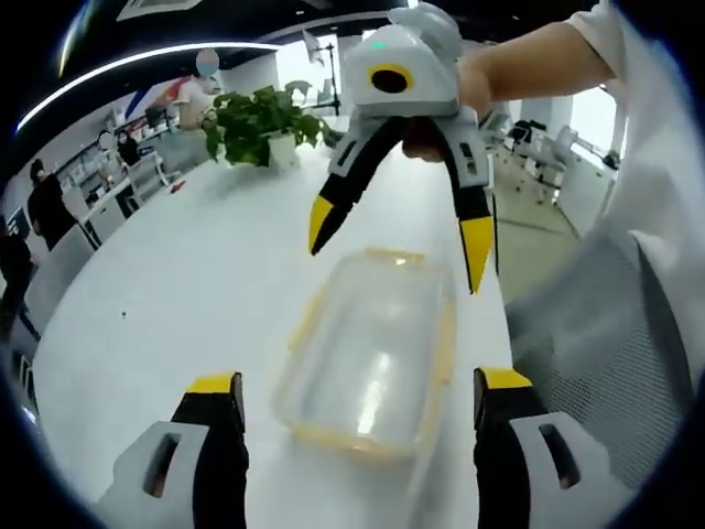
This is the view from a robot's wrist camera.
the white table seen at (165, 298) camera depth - 0.293 m
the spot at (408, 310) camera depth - 0.269 m
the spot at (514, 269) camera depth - 1.374 m
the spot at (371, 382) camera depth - 0.207 m
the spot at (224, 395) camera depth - 0.075 m
